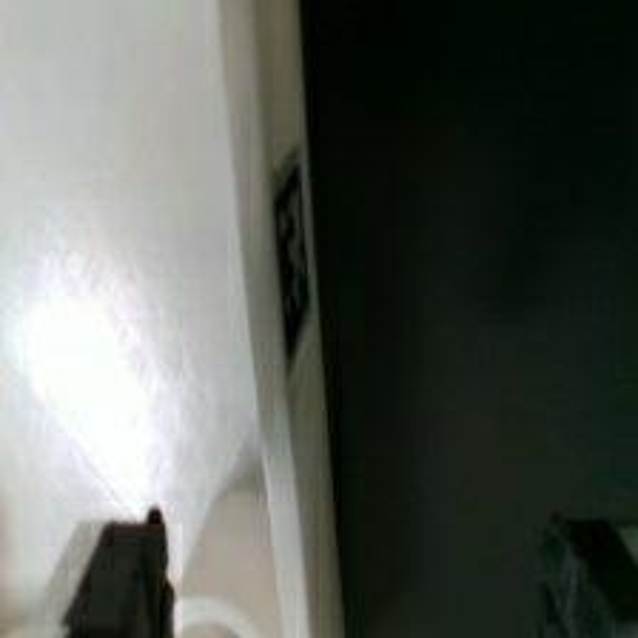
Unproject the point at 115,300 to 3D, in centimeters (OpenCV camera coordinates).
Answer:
(-5.6, -0.2, 12.1)

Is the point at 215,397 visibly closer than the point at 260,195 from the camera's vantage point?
No

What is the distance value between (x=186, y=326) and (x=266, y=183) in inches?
1.84

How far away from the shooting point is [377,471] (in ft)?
0.408

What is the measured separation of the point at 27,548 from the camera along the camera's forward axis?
0.150 metres

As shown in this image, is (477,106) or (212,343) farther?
(212,343)

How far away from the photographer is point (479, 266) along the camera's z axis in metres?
0.107

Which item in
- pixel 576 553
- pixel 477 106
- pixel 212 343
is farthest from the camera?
pixel 212 343

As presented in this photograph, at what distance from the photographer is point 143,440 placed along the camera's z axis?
0.131m

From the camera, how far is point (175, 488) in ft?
0.436

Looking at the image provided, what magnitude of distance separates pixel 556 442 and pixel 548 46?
5.5 cm

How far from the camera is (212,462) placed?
5.05 inches

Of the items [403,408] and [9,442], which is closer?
[403,408]

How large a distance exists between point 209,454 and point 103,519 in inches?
1.60

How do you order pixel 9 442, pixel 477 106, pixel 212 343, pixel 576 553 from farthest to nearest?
pixel 9 442, pixel 212 343, pixel 477 106, pixel 576 553

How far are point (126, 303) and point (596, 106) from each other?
115 millimetres

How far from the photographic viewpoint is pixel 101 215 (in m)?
0.115

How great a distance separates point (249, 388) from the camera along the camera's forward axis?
12.1cm

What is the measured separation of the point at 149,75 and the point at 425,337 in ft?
0.246

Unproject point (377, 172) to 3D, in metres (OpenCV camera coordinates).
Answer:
(0.013, -0.019, 0.105)

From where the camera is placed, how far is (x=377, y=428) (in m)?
0.121

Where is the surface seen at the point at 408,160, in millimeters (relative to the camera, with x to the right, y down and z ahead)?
(20, -20, 104)

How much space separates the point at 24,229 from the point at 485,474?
5.04 inches
